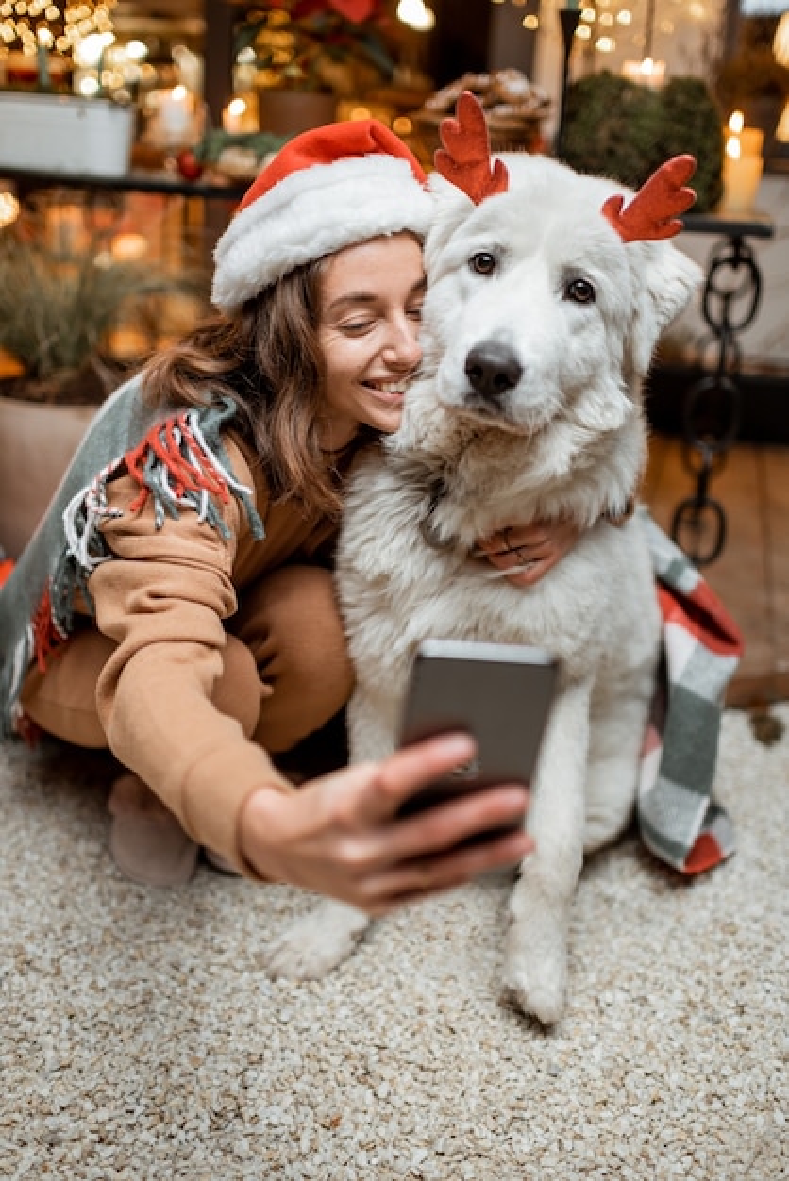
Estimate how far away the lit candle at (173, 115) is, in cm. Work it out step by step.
Endpoints: (177, 84), (176, 145)
True size ≈ 18.6 cm
Apparent size = √((177 - 176)² + (145 - 84)²) = 61 px
Focal length ≈ 1040 px
Distance from the camera = focal length × true size / apparent size = 1040 × 18.6 / 61 = 317.1 cm
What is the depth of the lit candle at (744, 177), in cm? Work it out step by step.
Endpoints: (747, 127), (738, 215)
True size ≈ 24.1 cm
Apparent size = √((747 - 738)² + (215 - 127)²) = 88 px
Distance from the camera = focal length × true size / apparent size = 1040 × 24.1 / 88 = 284.8 cm
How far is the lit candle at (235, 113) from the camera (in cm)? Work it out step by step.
Endpoints: (238, 97), (230, 133)
True size ≈ 11.7 cm
Apparent size = √((238 - 230)² + (133 - 97)²) = 37 px
Distance from the camera = focal length × true size / apparent size = 1040 × 11.7 / 37 = 328.9 cm
